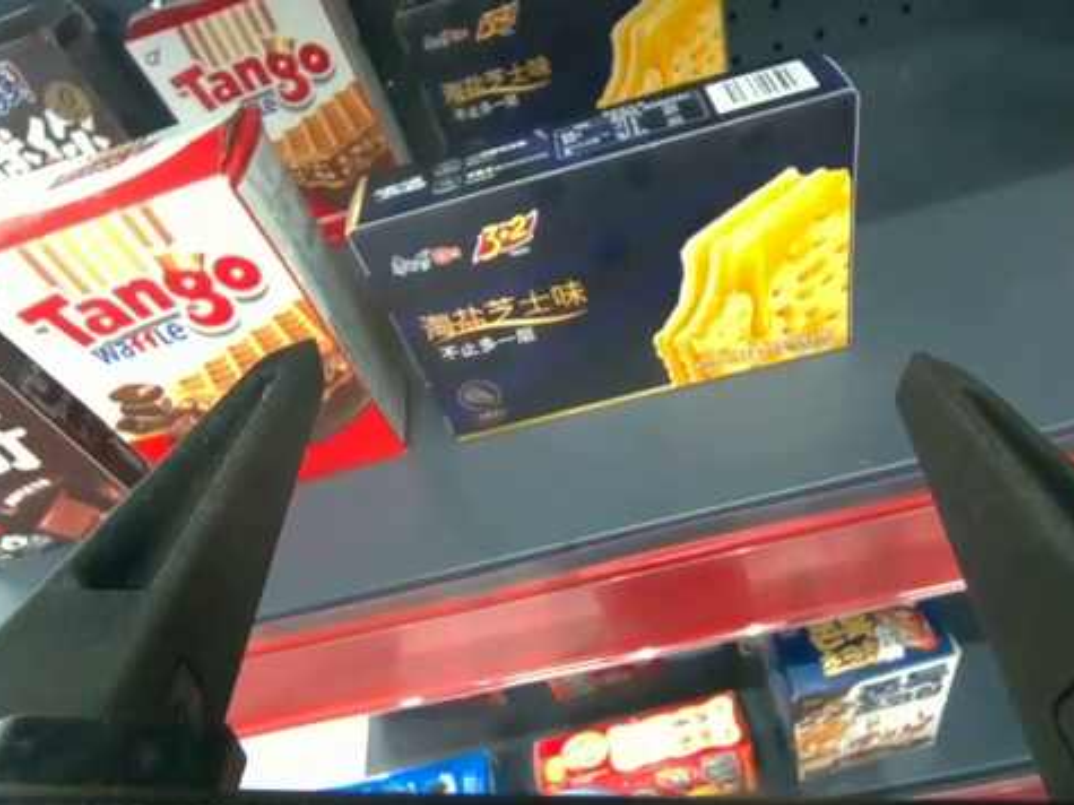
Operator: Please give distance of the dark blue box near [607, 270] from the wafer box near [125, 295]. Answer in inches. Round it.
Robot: 6 in
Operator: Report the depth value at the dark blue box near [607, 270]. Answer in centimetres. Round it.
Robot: 25 cm
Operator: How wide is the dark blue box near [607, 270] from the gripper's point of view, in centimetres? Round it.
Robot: 11 cm
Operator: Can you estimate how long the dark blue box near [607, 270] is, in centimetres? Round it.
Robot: 16 cm
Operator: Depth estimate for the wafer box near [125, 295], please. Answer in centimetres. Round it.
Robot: 23 cm
